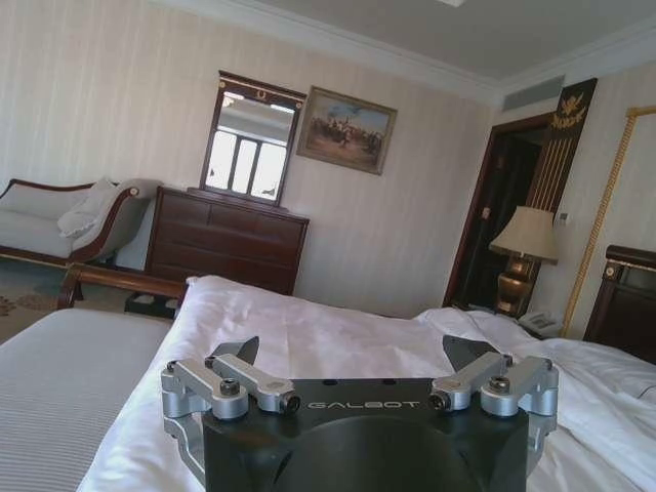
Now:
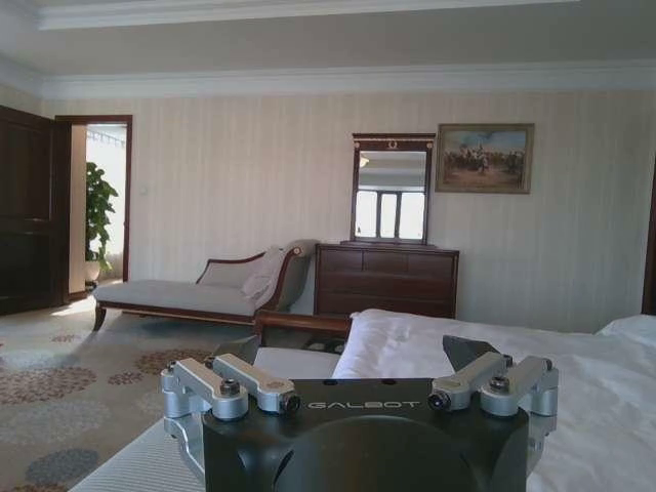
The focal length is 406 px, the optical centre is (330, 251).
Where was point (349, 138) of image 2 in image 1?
[214, 75]
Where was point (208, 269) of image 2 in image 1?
[10, 191]
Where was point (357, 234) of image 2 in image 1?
[207, 182]
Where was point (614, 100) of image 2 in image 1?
[462, 107]
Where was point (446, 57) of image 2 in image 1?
[330, 17]
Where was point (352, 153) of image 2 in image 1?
[215, 91]
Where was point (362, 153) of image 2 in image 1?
[227, 94]
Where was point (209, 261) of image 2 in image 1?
[12, 182]
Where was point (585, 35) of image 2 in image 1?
[454, 40]
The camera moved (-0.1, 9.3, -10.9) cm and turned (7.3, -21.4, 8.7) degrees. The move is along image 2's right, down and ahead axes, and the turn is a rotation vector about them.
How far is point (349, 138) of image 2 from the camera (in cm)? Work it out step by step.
Match in image 1: (214, 75)
Lens distortion: small
Corrected for the turn = (214, 75) rotated by (-7.3, 21.4, -8.7) degrees = (351, 146)
Shift in y = 146 - 138 = 8 px, too small to triangulate
Estimated depth: about 379.4 cm
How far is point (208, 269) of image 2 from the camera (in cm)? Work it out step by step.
Match in image 1: (10, 191)
Lens distortion: small
Corrected for the turn = (10, 191) rotated by (-7.3, 21.4, -8.7) degrees = (207, 279)
Shift in y = 279 - 269 = 10 px
Pixels from centre = 279 - 251 = 28 px
Depth = (focal length * move down - pixels from centre * move ahead) / shift = (406 * 9.3 - 28 * (-10.9)) / 10 = (3775.8 - (-305.2)) / 10 = 4081 / 10 = 408.1 cm
